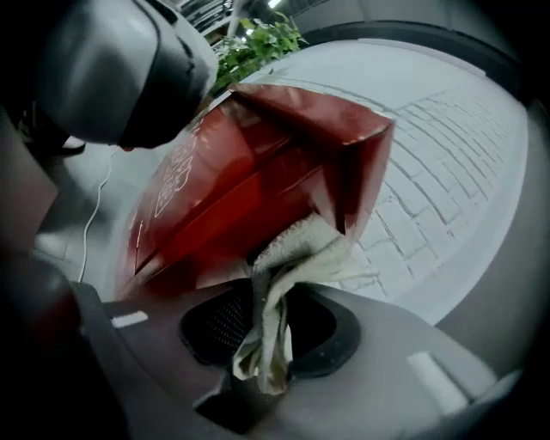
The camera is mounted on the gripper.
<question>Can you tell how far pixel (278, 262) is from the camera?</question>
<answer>8.4 cm</answer>
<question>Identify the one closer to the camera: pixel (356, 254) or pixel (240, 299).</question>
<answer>Pixel (240, 299)</answer>
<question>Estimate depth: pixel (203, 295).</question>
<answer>6.2 cm</answer>
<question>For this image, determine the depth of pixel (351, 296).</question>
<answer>6.0 cm</answer>
